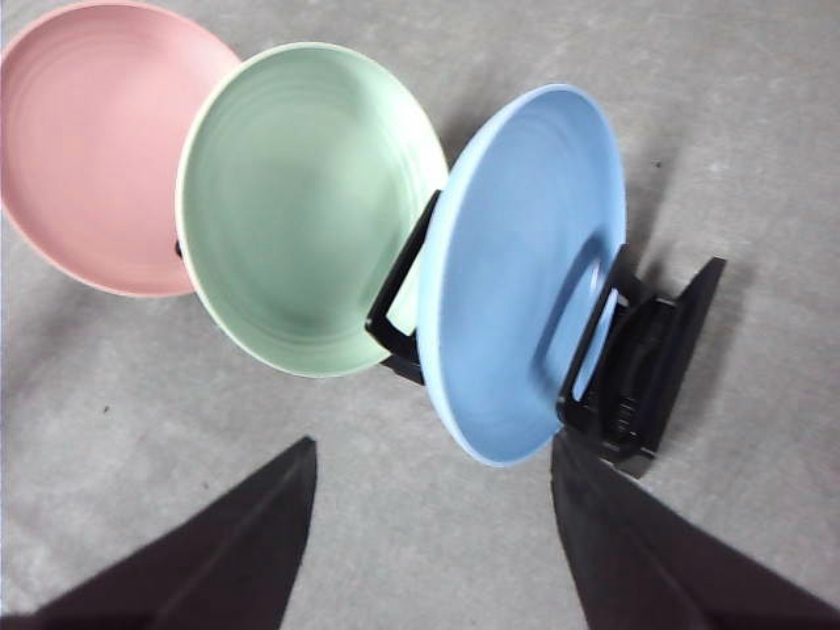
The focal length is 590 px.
Can you confirm the blue plate at (526, 230) lies to the right of the end effector? (yes/no)

Yes.

How far left or right, up or down, and forward or back must the fingertips move to reach the pink plate at (109, 79)? Round it.

Left by 9in; up by 3in; forward by 13in.

distance gripper fingertips→the black rack at (620, 416)? Round it.

Around 11in.

How would you describe where the green plate at (313, 163) is, relative to the fingers, on all three gripper axes? Round it.

Left by 3in; up by 1in; forward by 11in.

